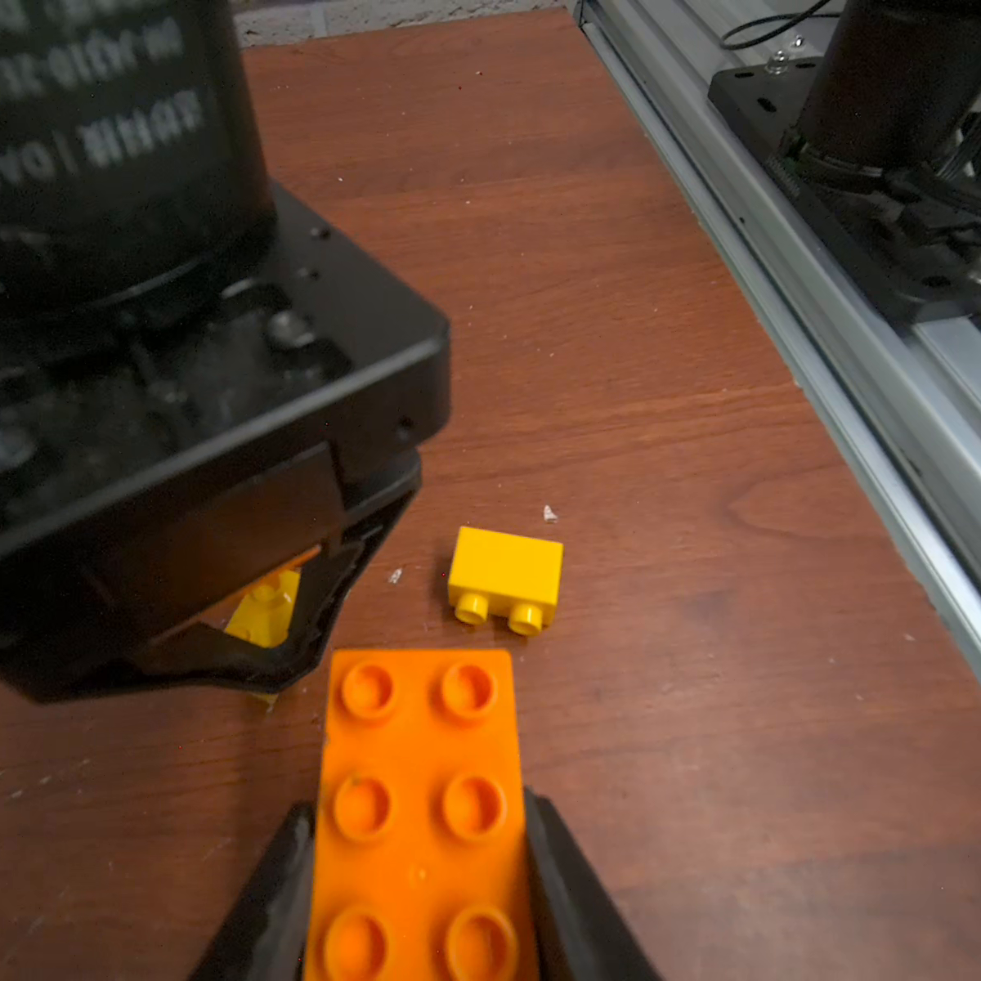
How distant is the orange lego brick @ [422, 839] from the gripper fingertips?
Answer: 1.8 centimeters from the fingertips.
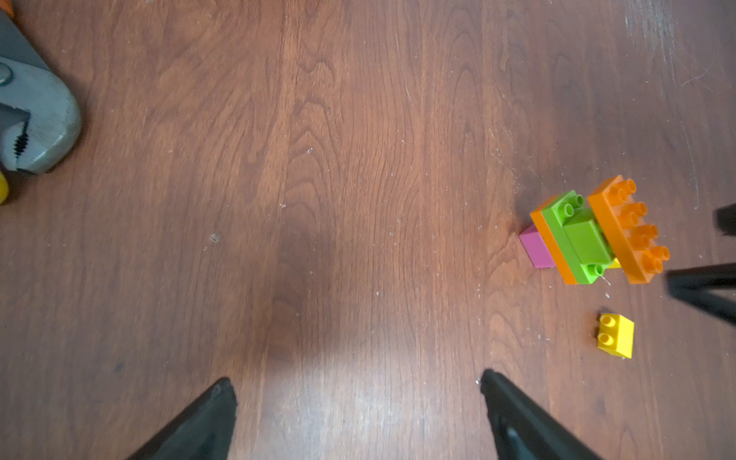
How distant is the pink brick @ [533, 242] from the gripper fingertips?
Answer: 20.6 centimeters from the fingertips.
